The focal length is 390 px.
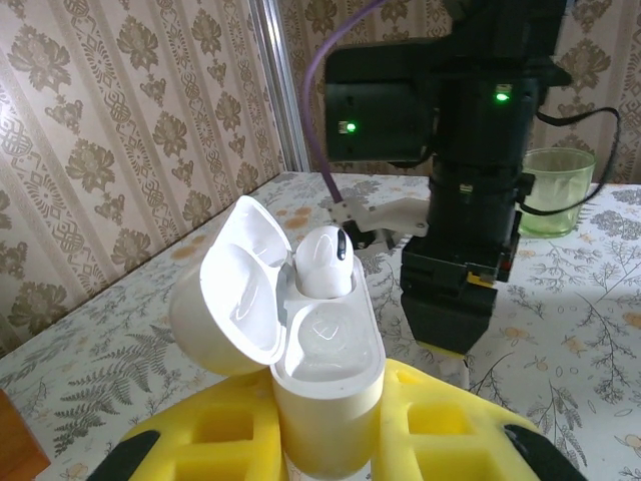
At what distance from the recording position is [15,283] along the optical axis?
470mm

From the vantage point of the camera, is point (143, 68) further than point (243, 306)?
Yes

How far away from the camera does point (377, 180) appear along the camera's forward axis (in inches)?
28.88

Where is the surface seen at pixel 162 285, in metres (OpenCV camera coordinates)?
(-0.222, 0.060, 0.535)

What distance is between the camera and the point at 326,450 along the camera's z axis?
0.240 feet

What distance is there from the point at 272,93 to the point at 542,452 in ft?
2.782

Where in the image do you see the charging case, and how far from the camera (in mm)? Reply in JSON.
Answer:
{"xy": [326, 351], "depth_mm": 76}

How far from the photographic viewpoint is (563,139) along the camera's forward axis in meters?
0.621

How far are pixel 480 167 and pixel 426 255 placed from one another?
6.3cm

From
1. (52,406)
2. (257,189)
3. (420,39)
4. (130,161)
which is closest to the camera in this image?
(420,39)

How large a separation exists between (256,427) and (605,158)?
0.719 m

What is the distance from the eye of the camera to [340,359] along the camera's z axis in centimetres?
7.4

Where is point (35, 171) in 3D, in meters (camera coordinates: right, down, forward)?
(-0.356, -0.085, 0.476)

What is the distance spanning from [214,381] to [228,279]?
328mm

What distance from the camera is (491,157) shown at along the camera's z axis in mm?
227

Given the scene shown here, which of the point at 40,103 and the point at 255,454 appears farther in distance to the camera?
the point at 40,103

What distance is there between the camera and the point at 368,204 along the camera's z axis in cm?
64.7

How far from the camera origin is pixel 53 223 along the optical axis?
0.500 meters
